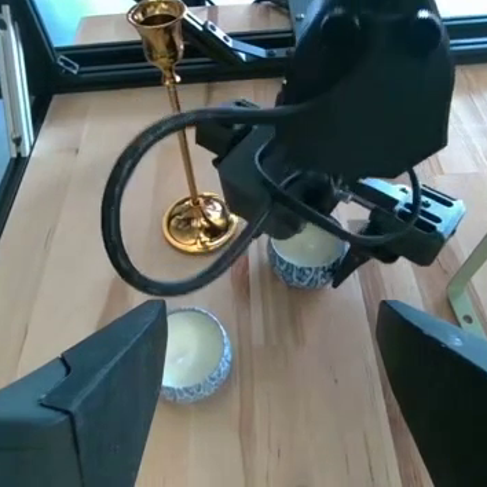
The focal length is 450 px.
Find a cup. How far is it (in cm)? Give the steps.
Pixel: (304, 255)
Opposite edges: (269, 239), (334, 272)
Span in the image = √((334 − 269)² + (272 − 239)²) = 73 px
Real span ≈ 5.5 cm
Distance = focal length × real span ÷ span in the image = 450 × 5.5 ÷ 73 = 33.9 cm
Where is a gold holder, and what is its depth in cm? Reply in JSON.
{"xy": [200, 223], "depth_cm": 38.7}
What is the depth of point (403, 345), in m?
0.092
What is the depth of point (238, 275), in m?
0.365
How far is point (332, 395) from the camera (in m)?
0.304
